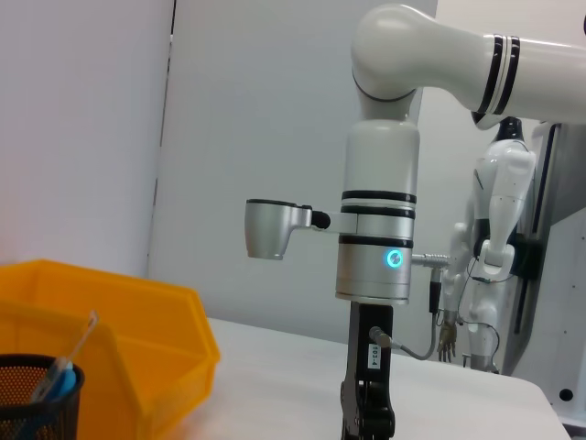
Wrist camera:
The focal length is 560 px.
pixel (x=550, y=253) further than 3.9 metres from cam
no
Who's closer to the camera, pixel (x=428, y=170) or pixel (x=131, y=251)?
It looks like pixel (x=131, y=251) is nearer.
Estimate the camera's range to pixel (x=140, y=315). No need to be exact.
Pixel (x=140, y=315) sits about 0.55 metres away.
Is pixel (x=439, y=188) farther from the camera than pixel (x=265, y=154)?
yes
How far would I have to move to get from pixel (x=140, y=315) to pixel (x=550, y=253) in a straight line? No need to be exact.
The distance is about 1.61 metres.
What's the camera's distance to pixel (x=172, y=175)? No need to be exact.
Close to 0.89 metres.
